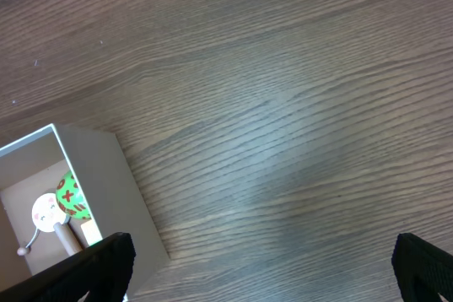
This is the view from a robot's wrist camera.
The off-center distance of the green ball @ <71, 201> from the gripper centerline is 21 centimeters left.
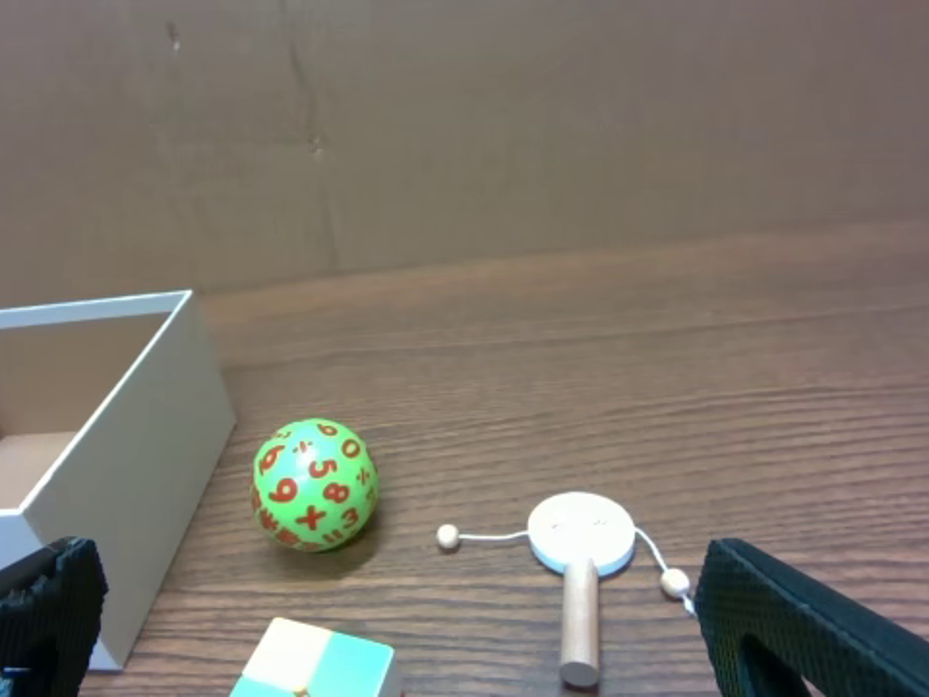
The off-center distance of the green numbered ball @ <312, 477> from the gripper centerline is 4 centimeters left.
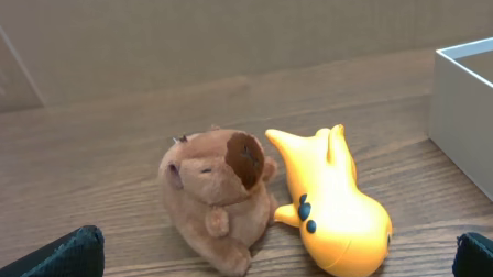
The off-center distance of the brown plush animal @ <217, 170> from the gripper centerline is 4 centimeters left.
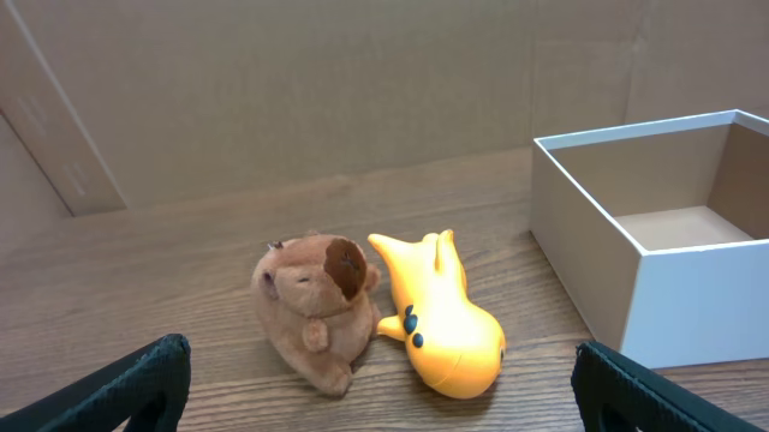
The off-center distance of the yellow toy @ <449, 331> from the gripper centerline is 4 centimeters right.
